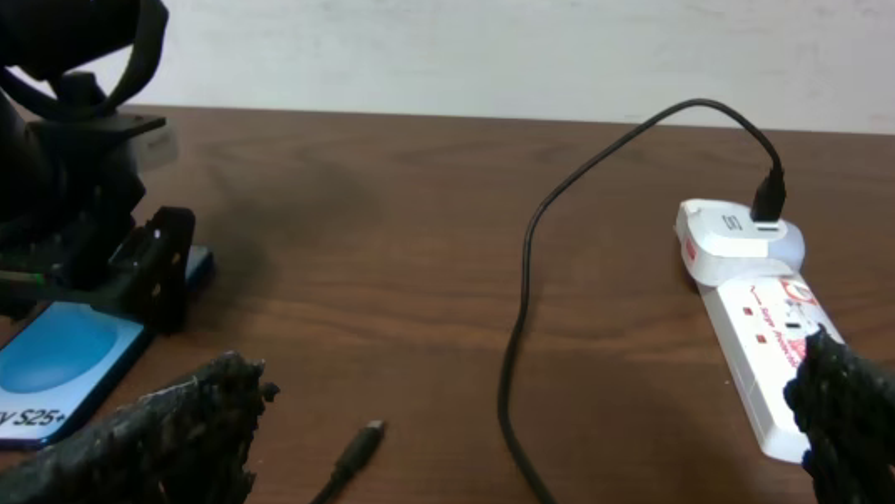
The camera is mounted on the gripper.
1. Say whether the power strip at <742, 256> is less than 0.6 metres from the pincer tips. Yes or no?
Yes
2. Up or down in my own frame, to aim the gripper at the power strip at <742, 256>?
Down
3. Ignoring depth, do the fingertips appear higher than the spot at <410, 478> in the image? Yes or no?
Yes
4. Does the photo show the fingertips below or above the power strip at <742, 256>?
Below
